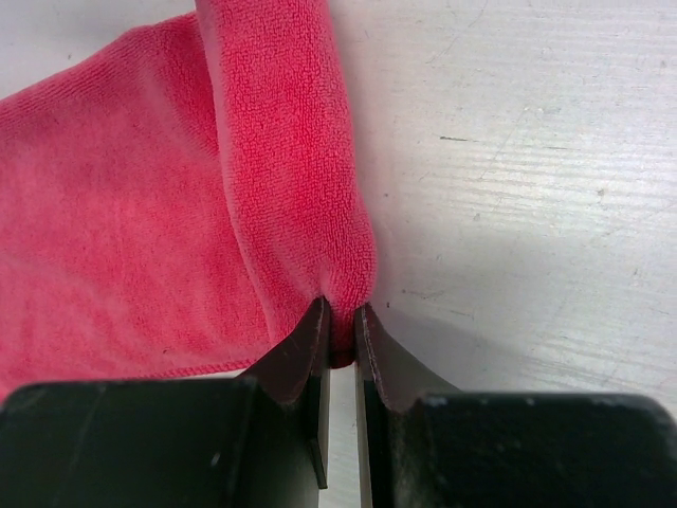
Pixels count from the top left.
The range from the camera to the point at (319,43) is 5.5 in.
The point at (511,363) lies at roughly 5.8 in from the camera.
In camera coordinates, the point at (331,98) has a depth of 5.5 in.
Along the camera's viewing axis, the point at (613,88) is 5.3 in out.
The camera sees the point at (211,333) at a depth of 6.7 in.
